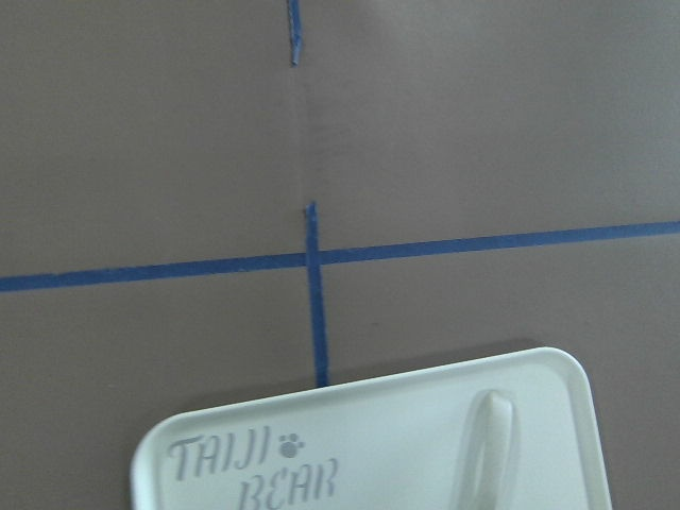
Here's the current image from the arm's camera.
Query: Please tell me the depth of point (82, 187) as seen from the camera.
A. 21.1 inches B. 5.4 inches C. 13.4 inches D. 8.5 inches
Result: C
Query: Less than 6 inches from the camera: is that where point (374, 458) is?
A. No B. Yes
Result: A
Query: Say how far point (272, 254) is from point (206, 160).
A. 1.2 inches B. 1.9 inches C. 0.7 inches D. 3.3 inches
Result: D
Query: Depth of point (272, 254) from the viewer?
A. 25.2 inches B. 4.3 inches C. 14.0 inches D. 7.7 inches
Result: C
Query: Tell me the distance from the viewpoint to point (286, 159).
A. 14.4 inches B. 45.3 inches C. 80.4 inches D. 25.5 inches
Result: A
